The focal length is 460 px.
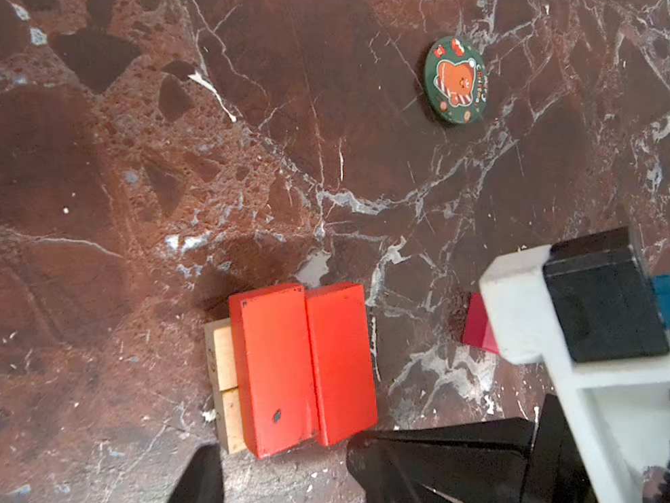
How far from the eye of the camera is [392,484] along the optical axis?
8.5 cm

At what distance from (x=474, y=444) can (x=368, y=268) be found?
0.298 feet

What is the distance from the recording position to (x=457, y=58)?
269 millimetres

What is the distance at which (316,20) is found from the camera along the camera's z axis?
0.738 ft

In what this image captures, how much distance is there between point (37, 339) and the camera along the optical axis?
166 millimetres

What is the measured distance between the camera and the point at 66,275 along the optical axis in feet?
0.56

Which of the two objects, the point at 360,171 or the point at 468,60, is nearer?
the point at 360,171

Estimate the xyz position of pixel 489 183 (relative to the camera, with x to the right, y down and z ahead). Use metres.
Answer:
(0.097, -0.041, 0.298)

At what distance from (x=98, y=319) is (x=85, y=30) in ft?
0.35

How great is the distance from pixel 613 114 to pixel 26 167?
0.41 meters

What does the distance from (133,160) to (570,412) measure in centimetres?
17.8

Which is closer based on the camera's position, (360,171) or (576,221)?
(360,171)

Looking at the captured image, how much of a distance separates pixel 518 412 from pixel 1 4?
0.34 metres

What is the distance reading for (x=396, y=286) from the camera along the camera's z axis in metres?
0.26

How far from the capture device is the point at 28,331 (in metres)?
0.16

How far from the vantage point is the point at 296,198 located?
0.734 ft

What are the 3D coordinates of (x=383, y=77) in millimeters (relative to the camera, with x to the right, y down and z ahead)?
(26, -90, 249)

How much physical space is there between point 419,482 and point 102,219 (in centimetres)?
16.3

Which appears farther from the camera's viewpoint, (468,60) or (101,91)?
(468,60)

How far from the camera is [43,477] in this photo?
0.557 feet

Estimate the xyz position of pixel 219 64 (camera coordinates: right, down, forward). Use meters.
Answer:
(-0.053, -0.080, 0.199)

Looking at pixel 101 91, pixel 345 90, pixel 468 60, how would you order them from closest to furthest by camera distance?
pixel 101 91, pixel 345 90, pixel 468 60

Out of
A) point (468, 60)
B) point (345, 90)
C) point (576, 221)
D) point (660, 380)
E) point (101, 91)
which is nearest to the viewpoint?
point (660, 380)
